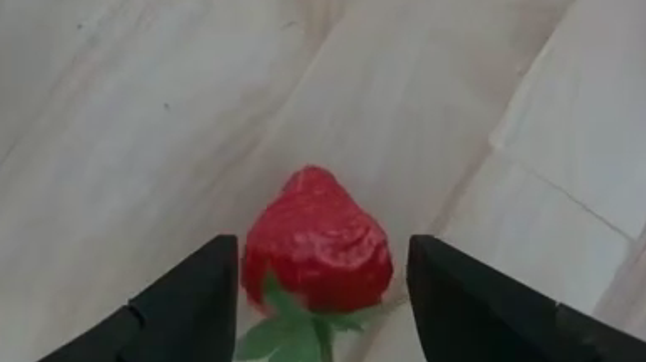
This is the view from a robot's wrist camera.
In 3D, how far are the fingertips from the red toy strawberry near (316, 240)? Roughly is fine.
Approx. 0.01 m
